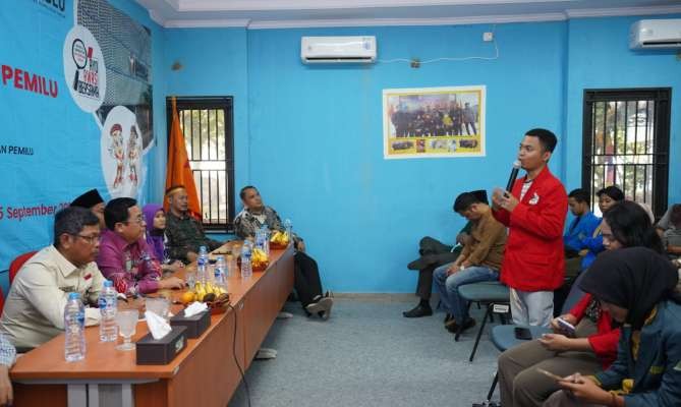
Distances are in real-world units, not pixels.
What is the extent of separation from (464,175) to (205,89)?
272 centimetres

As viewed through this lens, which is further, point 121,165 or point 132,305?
point 121,165

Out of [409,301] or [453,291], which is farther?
[409,301]

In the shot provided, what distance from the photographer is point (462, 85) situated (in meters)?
4.91

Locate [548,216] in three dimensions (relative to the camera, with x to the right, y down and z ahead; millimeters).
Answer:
(1075, 66, 2607)

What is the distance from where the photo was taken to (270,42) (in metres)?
5.01

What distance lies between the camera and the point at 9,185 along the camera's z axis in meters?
2.80

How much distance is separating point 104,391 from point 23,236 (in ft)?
5.81

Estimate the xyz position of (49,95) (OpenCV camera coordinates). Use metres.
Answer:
(-1.82, -0.68, 3.15)

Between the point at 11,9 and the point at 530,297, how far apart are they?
10.8 ft

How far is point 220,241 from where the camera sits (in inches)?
197

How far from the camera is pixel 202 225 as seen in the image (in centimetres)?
484

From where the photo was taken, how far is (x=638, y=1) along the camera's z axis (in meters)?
4.45

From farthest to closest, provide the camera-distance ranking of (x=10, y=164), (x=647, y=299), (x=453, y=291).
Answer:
(x=453, y=291) → (x=10, y=164) → (x=647, y=299)

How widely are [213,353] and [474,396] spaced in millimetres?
1615

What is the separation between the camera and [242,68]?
4.96 metres

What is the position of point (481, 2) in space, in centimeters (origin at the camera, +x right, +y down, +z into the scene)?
(125, -178, 445)

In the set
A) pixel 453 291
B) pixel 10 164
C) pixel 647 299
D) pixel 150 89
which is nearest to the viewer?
pixel 647 299

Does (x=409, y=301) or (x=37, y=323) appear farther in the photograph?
(x=409, y=301)

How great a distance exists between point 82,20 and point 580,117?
4272 mm

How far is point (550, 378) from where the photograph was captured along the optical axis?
197 centimetres

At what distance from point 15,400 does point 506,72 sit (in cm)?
461

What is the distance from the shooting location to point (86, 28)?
140 inches
